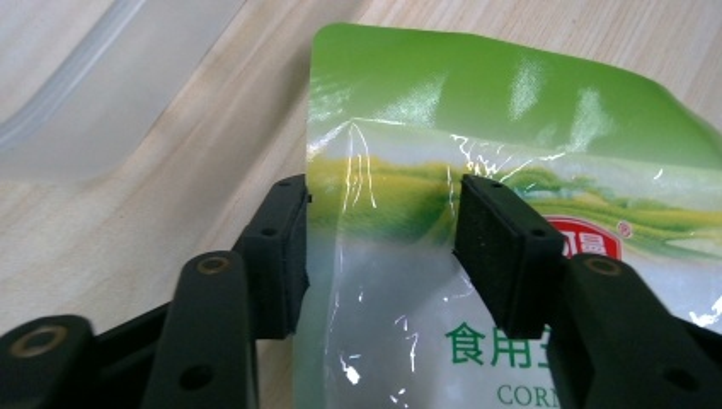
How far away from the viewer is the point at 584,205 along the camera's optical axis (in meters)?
0.10

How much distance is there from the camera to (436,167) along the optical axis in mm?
95

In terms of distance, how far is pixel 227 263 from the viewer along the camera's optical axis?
0.07 metres

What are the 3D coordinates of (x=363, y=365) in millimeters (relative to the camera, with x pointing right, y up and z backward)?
(1, -39, -89)

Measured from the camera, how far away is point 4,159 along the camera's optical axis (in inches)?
2.48

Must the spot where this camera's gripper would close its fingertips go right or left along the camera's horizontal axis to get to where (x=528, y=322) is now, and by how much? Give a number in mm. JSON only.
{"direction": "right", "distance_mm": 26}

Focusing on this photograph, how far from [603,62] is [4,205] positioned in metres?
0.21

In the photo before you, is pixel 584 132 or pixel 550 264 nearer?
pixel 550 264

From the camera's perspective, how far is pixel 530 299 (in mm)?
75

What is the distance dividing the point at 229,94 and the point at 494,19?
10.0 cm

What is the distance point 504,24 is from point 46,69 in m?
0.15

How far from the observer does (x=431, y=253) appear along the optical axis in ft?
0.31

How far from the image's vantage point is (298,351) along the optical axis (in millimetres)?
89

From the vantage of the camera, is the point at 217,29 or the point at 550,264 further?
the point at 217,29

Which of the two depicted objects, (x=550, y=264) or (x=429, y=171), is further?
(x=429, y=171)

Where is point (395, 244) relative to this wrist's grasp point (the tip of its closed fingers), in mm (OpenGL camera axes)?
(-1, -2, 21)

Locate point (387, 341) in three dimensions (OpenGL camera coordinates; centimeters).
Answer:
(0.6, -3.4, -9.1)

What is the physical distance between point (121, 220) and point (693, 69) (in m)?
0.22

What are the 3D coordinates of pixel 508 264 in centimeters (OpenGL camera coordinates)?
(3.0, -1.2, -7.6)

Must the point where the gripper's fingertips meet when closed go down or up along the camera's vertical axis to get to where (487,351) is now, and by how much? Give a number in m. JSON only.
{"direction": "down", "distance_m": 0.031}

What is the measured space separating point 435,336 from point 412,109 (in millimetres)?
57

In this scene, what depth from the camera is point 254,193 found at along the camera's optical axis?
0.12 m

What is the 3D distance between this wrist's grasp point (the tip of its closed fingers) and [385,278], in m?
0.03

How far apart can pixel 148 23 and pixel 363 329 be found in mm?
82

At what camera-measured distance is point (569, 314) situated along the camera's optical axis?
6.8 cm
